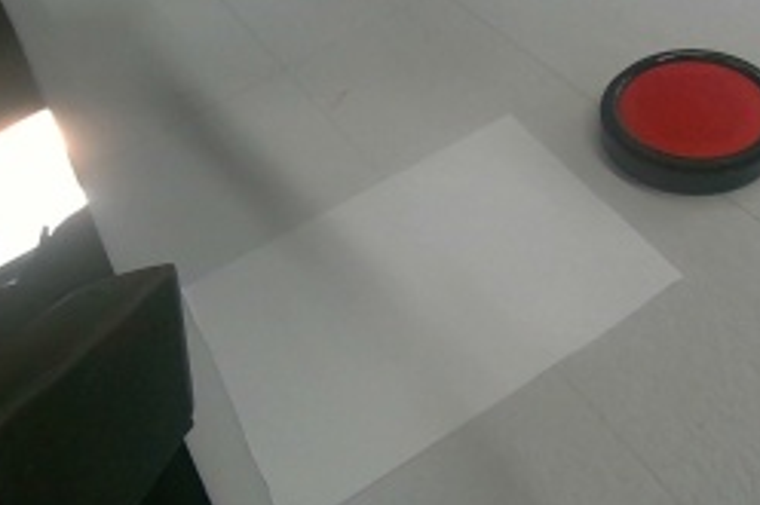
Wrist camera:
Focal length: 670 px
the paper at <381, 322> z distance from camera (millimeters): 229
